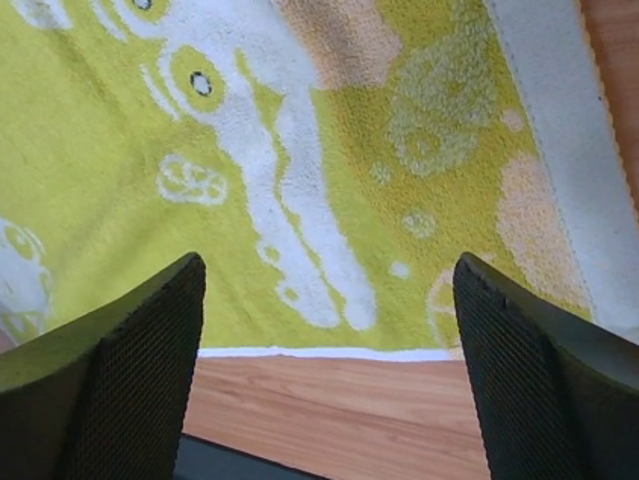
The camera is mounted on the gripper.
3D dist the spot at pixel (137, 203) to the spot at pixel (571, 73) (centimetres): 20
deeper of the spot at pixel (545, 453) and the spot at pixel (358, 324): spot at pixel (358, 324)
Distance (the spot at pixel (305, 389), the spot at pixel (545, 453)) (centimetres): 22
